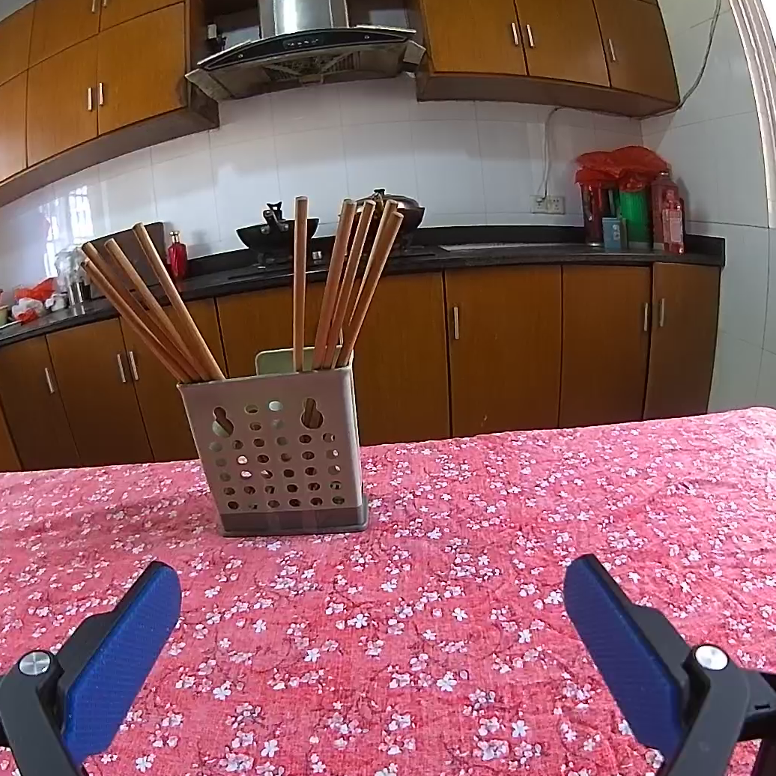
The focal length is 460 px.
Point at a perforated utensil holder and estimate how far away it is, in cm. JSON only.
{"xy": [276, 434], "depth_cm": 34.4}
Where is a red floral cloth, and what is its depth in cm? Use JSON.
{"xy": [380, 718], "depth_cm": 21.4}
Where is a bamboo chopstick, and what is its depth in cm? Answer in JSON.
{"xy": [322, 350], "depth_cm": 31.1}
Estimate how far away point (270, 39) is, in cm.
114.4
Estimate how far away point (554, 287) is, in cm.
143.8
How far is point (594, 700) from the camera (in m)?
0.202
